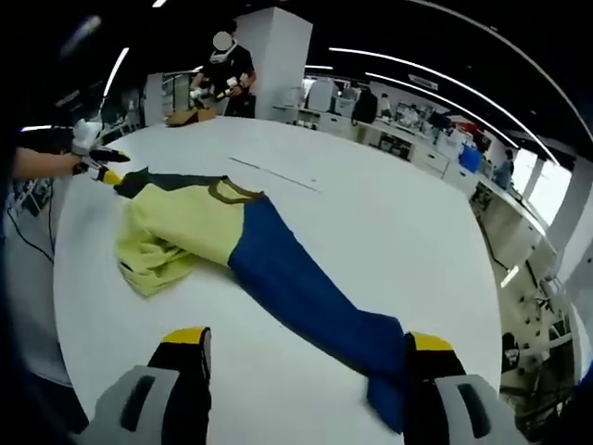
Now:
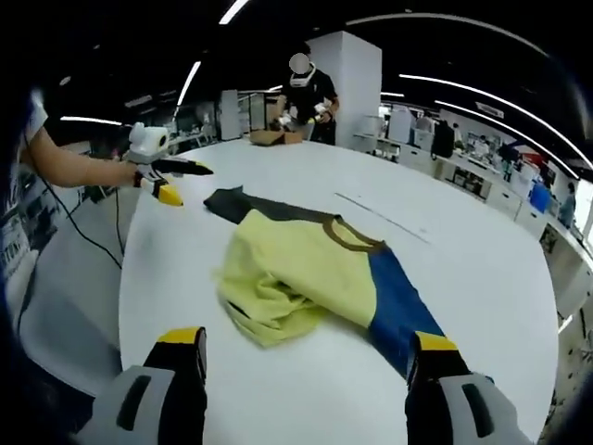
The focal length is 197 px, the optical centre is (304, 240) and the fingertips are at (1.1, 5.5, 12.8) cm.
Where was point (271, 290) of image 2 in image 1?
[150, 245]
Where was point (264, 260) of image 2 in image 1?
[145, 220]
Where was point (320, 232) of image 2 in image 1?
[204, 193]
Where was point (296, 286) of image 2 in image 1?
[170, 239]
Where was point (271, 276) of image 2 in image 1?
[148, 233]
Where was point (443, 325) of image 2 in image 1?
[323, 264]
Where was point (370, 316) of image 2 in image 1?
[228, 254]
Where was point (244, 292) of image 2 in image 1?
[130, 251]
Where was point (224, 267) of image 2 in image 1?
[118, 234]
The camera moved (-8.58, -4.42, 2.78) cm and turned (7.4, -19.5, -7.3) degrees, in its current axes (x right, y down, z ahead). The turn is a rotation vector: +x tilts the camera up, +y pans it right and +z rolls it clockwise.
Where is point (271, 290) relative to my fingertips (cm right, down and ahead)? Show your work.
Match in image 1: (150, 245)
Lens distortion: too large to triangulate
Estimated depth ~ 22.5 cm
Right of the camera ~ -3.8 cm
Down from the camera ~ 6.0 cm
From the fingertips = (right, down, depth) - fingertips = (-3.8, 6.0, 22.5) - (1.1, 5.5, 12.8) = (-4.9, 0.5, 9.7) cm
Between the fingers? no
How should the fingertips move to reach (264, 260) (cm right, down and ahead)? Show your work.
Match in image 1: (145, 220)
Lens distortion: too large to triangulate
Estimated depth ~ 23.7 cm
Right of the camera = (x - centre x) * depth / focal length = (264 - 304) * 23.7 / 197 = -4.8 cm
Down from the camera = (y - centre y) * depth / focal length = (260 - 240) * 23.7 / 197 = 2.4 cm
From the fingertips = (right, down, depth) - fingertips = (-4.8, 2.4, 23.7) - (1.1, 5.5, 12.8) = (-5.9, -3.1, 10.9) cm
Between the fingers? no
